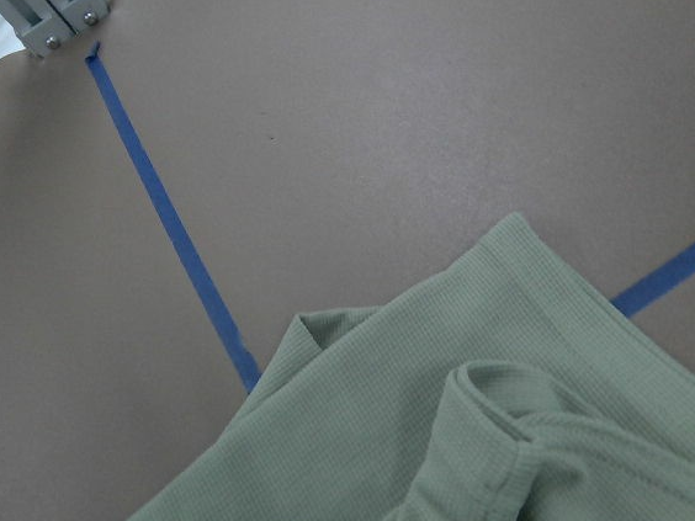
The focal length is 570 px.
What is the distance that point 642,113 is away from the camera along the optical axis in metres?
0.28

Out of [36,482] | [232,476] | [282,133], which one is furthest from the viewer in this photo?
[282,133]

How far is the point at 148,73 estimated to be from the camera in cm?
38.3

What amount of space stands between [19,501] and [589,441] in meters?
0.26

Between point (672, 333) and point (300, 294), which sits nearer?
point (672, 333)

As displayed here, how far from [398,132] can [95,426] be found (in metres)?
0.22

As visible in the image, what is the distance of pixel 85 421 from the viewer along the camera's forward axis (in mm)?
281

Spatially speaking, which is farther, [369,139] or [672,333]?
[369,139]

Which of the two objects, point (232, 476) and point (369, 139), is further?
point (369, 139)

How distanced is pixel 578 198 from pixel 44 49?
1.254 ft

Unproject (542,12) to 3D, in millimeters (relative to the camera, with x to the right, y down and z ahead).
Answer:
(108, -138, 318)

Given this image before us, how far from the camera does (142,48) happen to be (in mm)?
396

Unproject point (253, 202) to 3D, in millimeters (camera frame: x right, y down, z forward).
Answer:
(-52, -32, 313)

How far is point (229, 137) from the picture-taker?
338 millimetres

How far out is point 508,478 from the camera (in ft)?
0.62

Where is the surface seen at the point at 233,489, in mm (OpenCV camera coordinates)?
(-49, 98, 243)

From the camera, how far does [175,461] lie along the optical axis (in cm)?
26.0

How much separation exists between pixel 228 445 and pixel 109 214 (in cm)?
16.5

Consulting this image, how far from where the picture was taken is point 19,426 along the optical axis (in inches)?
11.38

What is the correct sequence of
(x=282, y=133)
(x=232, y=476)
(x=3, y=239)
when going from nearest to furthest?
(x=232, y=476) < (x=282, y=133) < (x=3, y=239)

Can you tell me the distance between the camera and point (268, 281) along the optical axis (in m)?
0.29

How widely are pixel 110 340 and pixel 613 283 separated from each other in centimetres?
24.6

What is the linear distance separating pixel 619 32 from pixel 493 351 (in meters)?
0.19
